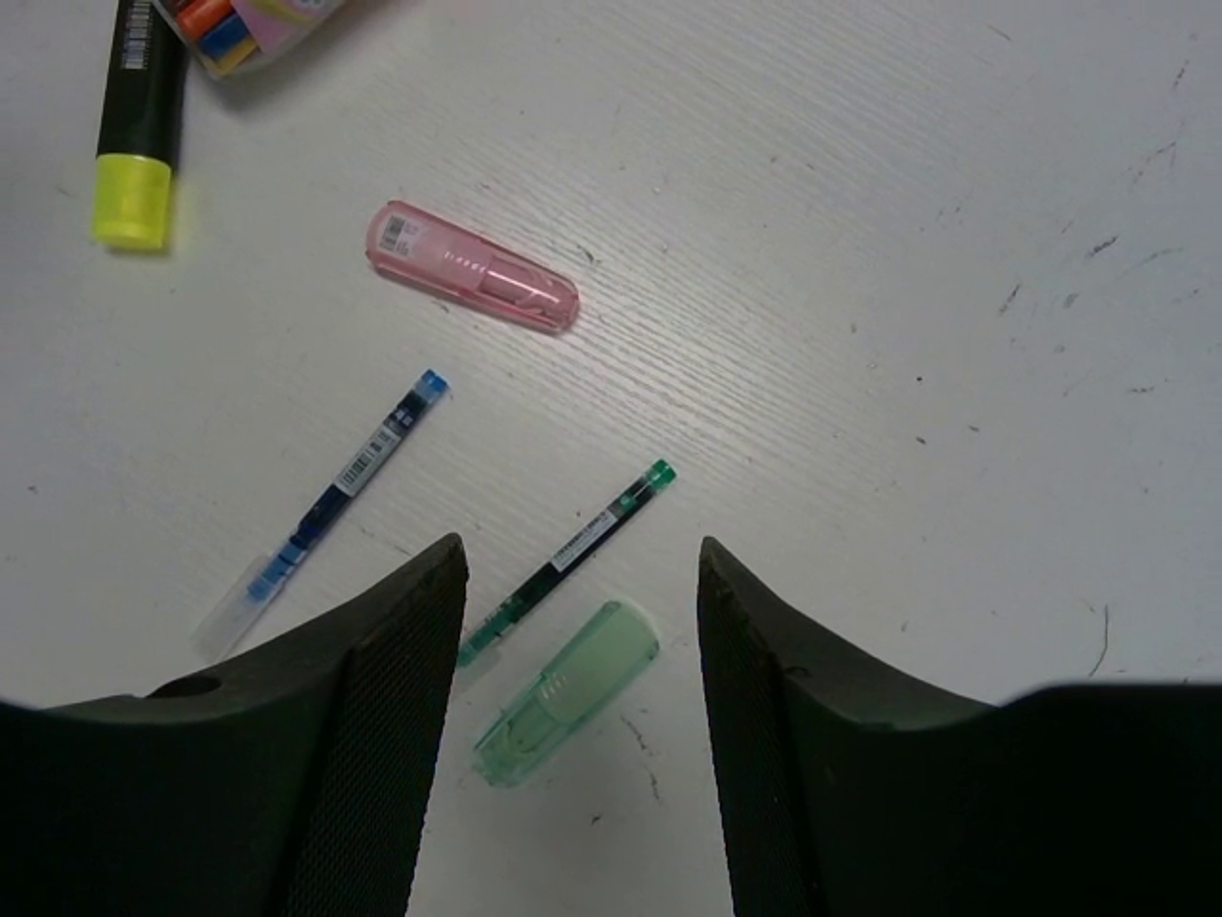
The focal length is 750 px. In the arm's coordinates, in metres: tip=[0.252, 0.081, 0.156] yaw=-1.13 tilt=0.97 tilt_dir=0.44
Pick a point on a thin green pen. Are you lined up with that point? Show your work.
Thin green pen: at (659, 476)
Going straight down, the gripper lands at: (592, 541)
Offset right in the image ≈ 0.025 m
Offset up in the image ≈ 0.026 m
Image right, in the arm's axes = (cos(yaw), sin(yaw)) = (cos(-1.13), sin(-1.13)) = (0.427, -0.904)
Image up, in the arm's axes = (-sin(yaw), cos(yaw)) = (0.904, 0.427)
Move = offset right * image right + offset up * image up = 0.025 * (0.427, -0.904) + 0.026 * (0.904, 0.427) = (0.034, -0.011) m
Target = tip + move = (0.252, 0.081) + (0.034, -0.011) = (0.286, 0.070) m
Length of the move = sqrt(0.034^2 + (-0.011)^2) = 0.036 m
Lined up (within 0.02 m)? 0.036 >= 0.02, so no
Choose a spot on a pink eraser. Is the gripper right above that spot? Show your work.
Pink eraser: at (413, 247)
Going straight down, the gripper lands at: (592, 541)
Offset right in the image ≈ -0.070 m
Offset up in the image ≈ 0.112 m
Image right, in the arm's axes = (cos(yaw), sin(yaw)) = (cos(-1.13), sin(-1.13)) = (0.427, -0.904)
Image up, in the arm's axes = (-sin(yaw), cos(yaw)) = (0.904, 0.427)
Move = offset right * image right + offset up * image up = -0.070 * (0.427, -0.904) + 0.112 * (0.904, 0.427) = (0.071, 0.111) m
Target = tip + move = (0.252, 0.081) + (0.071, 0.111) = (0.323, 0.192) m
Length of the move = sqrt(0.071^2 + 0.111^2) = 0.132 m
Lined up (within 0.02 m)? 0.132 >= 0.02, so no
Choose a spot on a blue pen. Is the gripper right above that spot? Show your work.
Blue pen: at (260, 583)
Going straight down, the gripper lands at: (592, 541)
Offset right in the image ≈ -0.128 m
Offset up in the image ≈ -0.018 m
Image right, in the arm's axes = (cos(yaw), sin(yaw)) = (cos(-1.13), sin(-1.13)) = (0.427, -0.904)
Image up, in the arm's axes = (-sin(yaw), cos(yaw)) = (0.904, 0.427)
Move = offset right * image right + offset up * image up = -0.128 * (0.427, -0.904) + (-0.018) * (0.904, 0.427) = (-0.071, 0.108) m
Target = tip + move = (0.252, 0.081) + (-0.071, 0.108) = (0.181, 0.189) m
Length of the move = sqrt((-0.071)^2 + 0.108^2) = 0.129 m
Lined up (within 0.02 m)? 0.129 >= 0.02, so no
